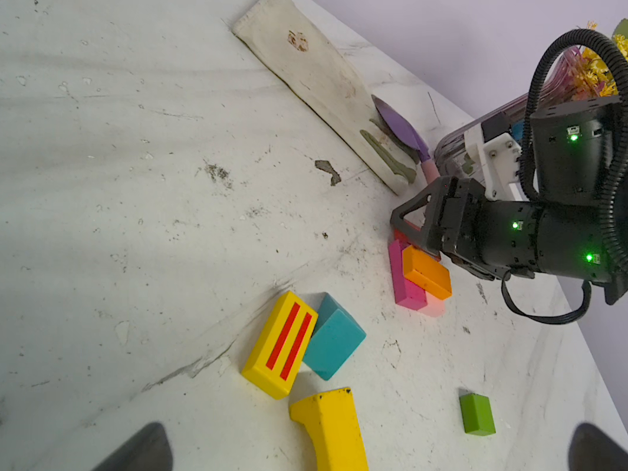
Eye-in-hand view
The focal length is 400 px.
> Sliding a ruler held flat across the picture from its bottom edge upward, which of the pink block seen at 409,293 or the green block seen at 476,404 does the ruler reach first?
The green block.
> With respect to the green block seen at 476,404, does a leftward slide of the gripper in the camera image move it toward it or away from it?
Away from it.
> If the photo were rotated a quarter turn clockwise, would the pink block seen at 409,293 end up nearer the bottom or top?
Bottom.
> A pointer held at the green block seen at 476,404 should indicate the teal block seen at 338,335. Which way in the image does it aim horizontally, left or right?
Left.
